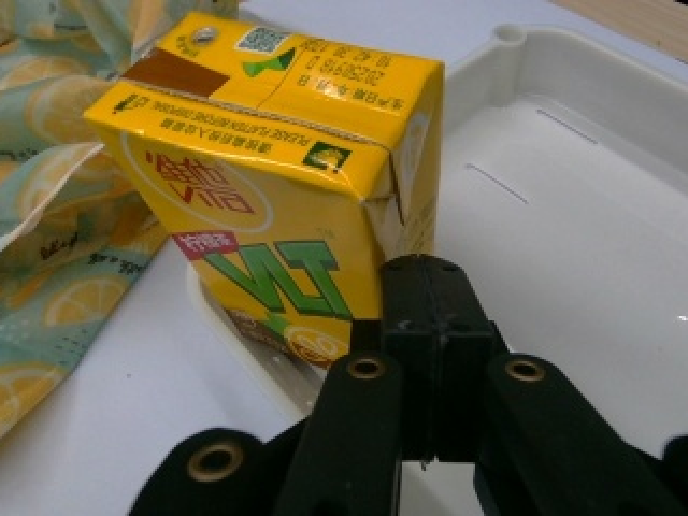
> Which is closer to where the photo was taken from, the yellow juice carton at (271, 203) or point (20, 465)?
The yellow juice carton at (271, 203).
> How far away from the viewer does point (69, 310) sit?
18.2cm.
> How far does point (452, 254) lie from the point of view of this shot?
19.7cm.
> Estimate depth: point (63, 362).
18.1cm.
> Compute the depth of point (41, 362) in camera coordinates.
17.5cm.
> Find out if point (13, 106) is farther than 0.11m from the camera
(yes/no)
Yes.
